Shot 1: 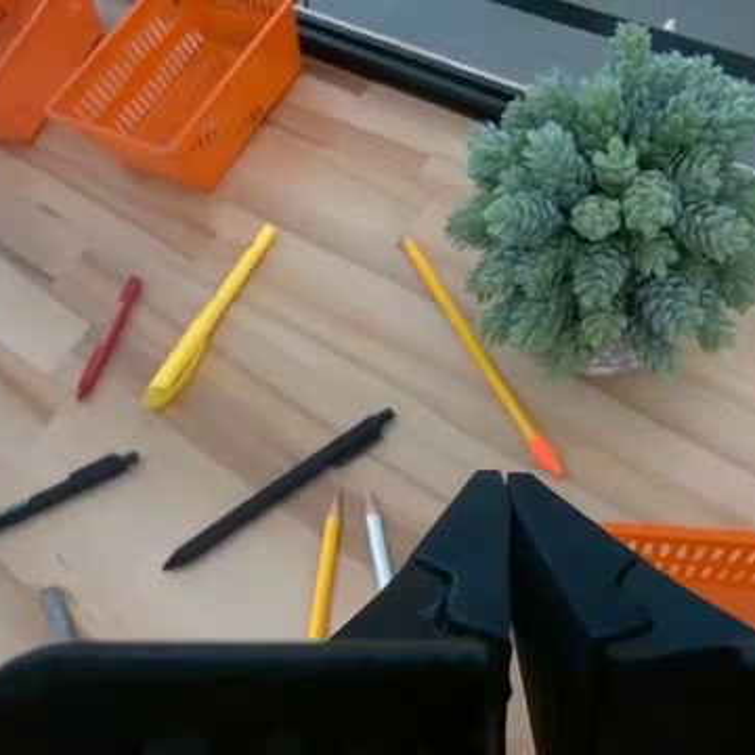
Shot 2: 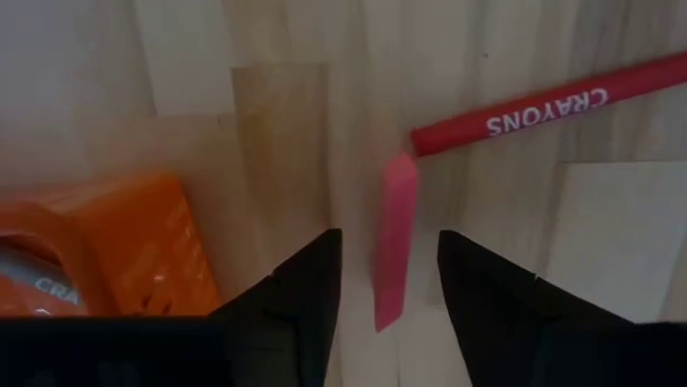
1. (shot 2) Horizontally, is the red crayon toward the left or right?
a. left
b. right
b.
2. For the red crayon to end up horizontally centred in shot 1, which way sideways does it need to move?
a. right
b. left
a.
